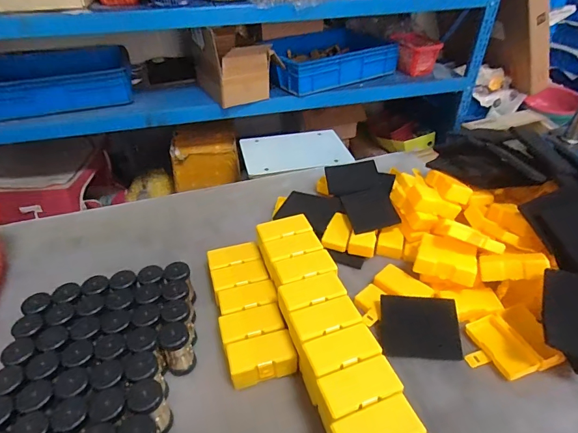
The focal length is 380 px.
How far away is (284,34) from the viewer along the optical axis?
1.542 metres

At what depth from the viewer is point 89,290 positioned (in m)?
0.505

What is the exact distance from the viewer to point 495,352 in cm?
48.7

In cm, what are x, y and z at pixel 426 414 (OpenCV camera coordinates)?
(15.7, 22.7, 43.1)

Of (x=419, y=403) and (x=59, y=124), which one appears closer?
(x=419, y=403)

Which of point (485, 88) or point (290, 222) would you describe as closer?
point (290, 222)

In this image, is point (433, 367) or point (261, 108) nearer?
point (433, 367)

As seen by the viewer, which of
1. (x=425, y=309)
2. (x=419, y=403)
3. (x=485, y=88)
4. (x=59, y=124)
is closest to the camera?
(x=419, y=403)

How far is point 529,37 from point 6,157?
6.292 ft

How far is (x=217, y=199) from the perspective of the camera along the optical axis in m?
0.815

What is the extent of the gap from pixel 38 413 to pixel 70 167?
1210 millimetres

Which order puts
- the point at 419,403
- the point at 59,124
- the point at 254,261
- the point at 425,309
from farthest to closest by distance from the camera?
the point at 59,124 → the point at 254,261 → the point at 425,309 → the point at 419,403

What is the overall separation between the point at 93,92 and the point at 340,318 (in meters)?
1.192

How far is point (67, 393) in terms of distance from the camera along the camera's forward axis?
39.4 cm

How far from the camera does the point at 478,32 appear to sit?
1.351 m

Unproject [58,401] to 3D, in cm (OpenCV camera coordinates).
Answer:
(-23.6, 19.0, 38.9)

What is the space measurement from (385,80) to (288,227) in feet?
3.707

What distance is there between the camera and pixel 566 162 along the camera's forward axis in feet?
1.880

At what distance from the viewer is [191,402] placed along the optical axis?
44.8cm

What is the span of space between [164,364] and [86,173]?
3.896 feet

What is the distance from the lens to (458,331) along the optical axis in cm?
48.8

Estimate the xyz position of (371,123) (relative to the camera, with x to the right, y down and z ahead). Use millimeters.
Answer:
(407, -453, 1846)

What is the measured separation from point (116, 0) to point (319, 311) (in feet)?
3.853
